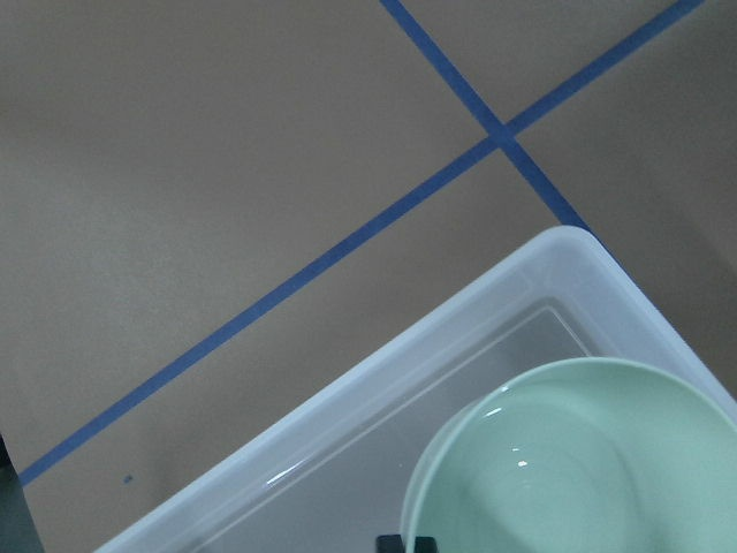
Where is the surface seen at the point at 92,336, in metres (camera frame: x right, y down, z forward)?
(-0.192, 0.040, 0.372)

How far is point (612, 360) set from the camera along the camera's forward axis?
0.626ft

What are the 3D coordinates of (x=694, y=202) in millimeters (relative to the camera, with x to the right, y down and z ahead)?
(175, -42, 287)

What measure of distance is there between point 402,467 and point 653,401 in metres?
0.147

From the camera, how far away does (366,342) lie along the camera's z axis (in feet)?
1.051

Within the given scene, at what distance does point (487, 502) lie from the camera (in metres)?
0.222

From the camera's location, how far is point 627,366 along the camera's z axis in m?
0.191

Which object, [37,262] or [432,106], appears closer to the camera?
[432,106]

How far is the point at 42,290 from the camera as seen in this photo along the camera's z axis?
39.1 cm

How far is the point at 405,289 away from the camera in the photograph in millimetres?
320

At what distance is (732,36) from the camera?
0.297m

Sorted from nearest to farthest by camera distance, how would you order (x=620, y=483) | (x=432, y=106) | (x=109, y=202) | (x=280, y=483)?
(x=620, y=483) → (x=280, y=483) → (x=432, y=106) → (x=109, y=202)

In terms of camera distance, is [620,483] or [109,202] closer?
[620,483]

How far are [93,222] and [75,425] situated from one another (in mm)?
143

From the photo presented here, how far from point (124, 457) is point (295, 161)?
0.223m

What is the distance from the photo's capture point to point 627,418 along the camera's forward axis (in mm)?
209

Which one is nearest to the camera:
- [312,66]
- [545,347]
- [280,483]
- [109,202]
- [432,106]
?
[545,347]

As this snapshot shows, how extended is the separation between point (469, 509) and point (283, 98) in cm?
28.1

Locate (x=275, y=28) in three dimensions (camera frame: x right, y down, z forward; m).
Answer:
(-0.066, -0.178, 0.378)

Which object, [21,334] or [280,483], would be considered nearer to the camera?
[280,483]

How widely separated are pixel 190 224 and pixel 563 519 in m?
0.285

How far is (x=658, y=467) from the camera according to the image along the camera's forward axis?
20.6 cm

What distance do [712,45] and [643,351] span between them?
0.192m
